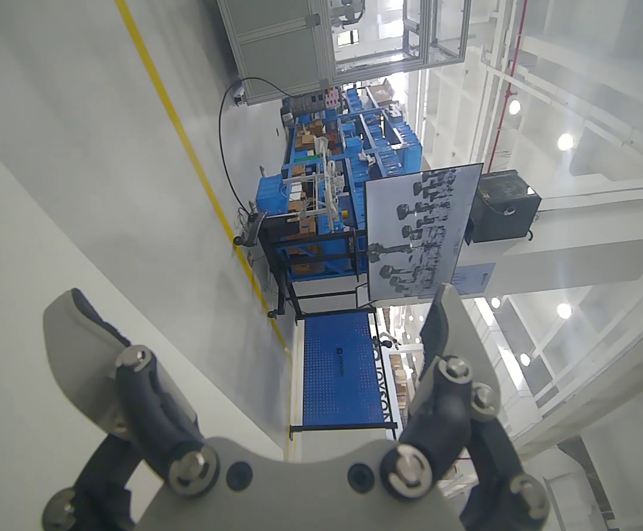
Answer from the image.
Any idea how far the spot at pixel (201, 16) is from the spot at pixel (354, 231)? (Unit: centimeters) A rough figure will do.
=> Approx. 202 cm.
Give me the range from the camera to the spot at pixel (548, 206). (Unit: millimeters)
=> Approx. 3515 mm.
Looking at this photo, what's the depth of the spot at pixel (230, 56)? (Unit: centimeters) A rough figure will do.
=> Approx. 250 cm.
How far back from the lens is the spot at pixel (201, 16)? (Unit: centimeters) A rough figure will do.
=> Approx. 203 cm.
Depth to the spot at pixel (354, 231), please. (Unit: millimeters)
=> Approx. 2559 mm.
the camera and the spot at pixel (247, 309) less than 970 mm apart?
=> No.
